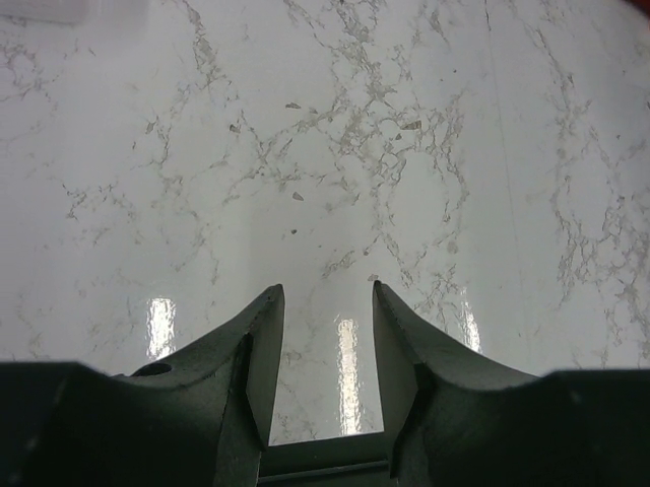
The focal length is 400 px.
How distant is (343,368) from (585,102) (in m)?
0.440

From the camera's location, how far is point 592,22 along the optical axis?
0.517 m

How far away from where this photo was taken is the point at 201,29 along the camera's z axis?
376 mm

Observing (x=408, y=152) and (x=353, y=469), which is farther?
(x=408, y=152)

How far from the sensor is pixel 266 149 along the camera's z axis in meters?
0.373

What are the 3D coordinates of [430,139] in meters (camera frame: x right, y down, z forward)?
(0.106, -0.112, 0.421)

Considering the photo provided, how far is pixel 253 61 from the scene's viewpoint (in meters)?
0.384

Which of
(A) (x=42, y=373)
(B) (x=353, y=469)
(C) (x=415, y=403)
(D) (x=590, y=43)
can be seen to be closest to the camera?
(A) (x=42, y=373)

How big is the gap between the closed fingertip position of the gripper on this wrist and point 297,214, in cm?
22.8

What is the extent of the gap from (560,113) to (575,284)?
0.207 m

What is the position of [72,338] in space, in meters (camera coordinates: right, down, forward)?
(-0.201, 0.073, 0.307)

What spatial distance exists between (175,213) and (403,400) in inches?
11.88

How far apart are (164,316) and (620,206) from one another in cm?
52.0

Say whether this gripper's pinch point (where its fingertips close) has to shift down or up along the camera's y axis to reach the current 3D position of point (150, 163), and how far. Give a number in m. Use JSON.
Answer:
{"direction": "up", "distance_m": 0.089}

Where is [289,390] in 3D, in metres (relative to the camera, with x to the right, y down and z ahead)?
(-0.035, 0.125, 0.343)

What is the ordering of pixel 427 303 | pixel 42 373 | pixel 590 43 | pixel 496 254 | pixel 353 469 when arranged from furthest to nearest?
pixel 590 43 → pixel 496 254 → pixel 427 303 → pixel 353 469 → pixel 42 373

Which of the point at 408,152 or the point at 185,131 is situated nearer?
the point at 185,131

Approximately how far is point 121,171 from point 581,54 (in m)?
0.556

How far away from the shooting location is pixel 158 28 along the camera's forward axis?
0.365m

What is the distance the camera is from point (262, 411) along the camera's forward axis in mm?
104

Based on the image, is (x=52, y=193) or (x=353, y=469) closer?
(x=52, y=193)

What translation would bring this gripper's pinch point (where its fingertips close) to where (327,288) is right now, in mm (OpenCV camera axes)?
(-1, 21, 217)

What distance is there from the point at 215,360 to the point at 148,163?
0.310 m

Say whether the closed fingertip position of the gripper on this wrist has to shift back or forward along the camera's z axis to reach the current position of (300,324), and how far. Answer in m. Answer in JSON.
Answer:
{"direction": "forward", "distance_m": 0.205}

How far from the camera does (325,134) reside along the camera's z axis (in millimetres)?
391

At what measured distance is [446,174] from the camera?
1.375ft

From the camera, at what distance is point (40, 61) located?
1.096 ft
